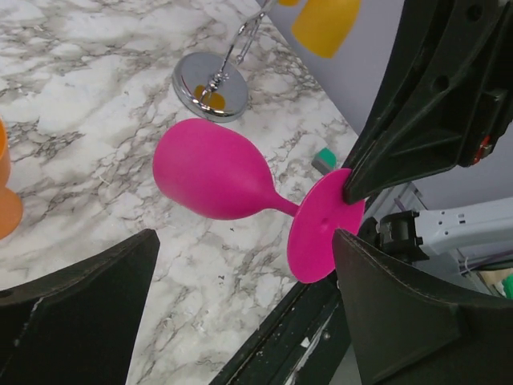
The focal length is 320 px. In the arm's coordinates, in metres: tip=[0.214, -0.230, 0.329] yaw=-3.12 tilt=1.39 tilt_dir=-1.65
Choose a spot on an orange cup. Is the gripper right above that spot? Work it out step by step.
Orange cup: pixel (11, 208)
Where the gripper would land: (129, 313)
Offset right in the image: about -0.155 m
Offset up in the image: about 0.106 m
Image right, in the arm's axes = (cos(yaw), sin(yaw)) = (cos(-3.12), sin(-3.12)) = (-1.000, -0.022)
Image up, in the arm's axes = (-sin(yaw), cos(yaw)) = (0.022, -1.000)
Move = offset right * image right + offset up * image up = -0.155 * (-1.000, -0.022) + 0.106 * (0.022, -1.000) = (0.157, -0.103) m
Goal = tip + move = (0.214, -0.230) + (0.157, -0.103) = (0.371, -0.333) m
Distance to move = sqrt(0.157^2 + (-0.103)^2) = 0.188 m
Lined up (within 0.02 m)? 0.188 >= 0.02, so no
